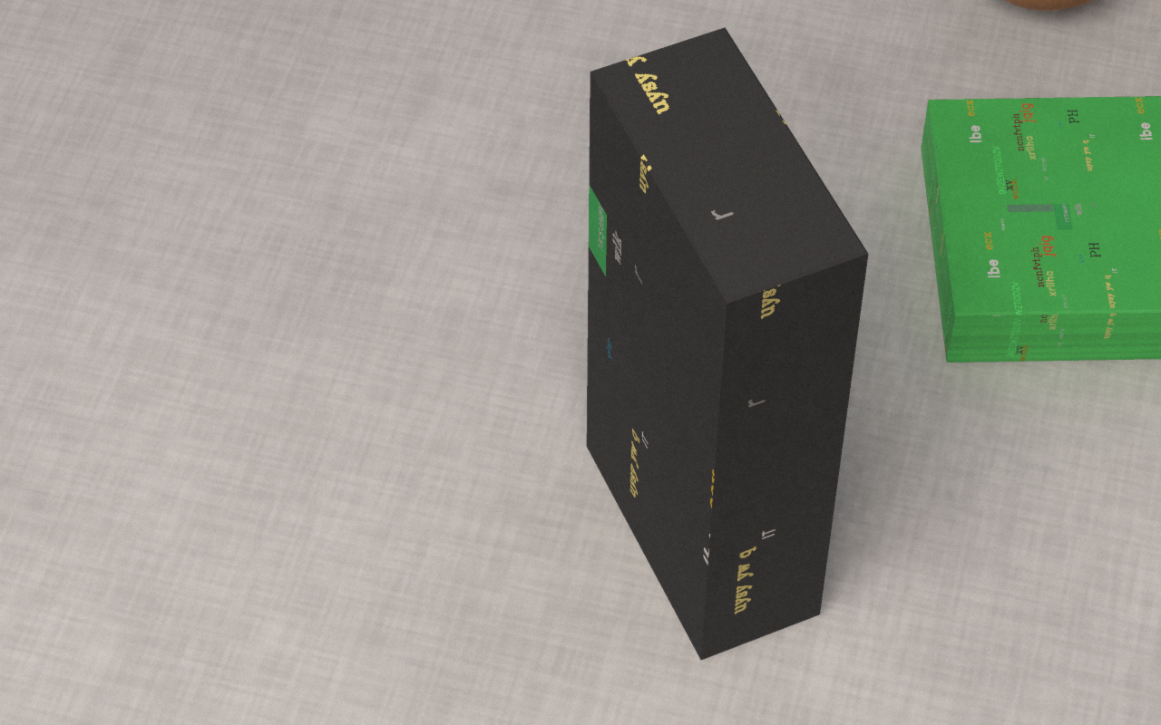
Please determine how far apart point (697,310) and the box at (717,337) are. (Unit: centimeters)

About 1.1 centimetres apart.

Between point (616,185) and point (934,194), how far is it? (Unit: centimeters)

Estimated: 19.8 centimetres.

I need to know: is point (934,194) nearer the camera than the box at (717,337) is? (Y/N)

N.

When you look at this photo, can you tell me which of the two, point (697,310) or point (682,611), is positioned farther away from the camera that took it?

Point (682,611) is the farther one.

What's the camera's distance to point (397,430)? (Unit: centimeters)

That's 90.9 centimetres.

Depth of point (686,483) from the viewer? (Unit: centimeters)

Roughly 81.1 centimetres from the viewpoint.

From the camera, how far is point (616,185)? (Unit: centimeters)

Estimated at 77.7 centimetres.

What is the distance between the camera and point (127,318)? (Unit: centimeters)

That's 93.5 centimetres.

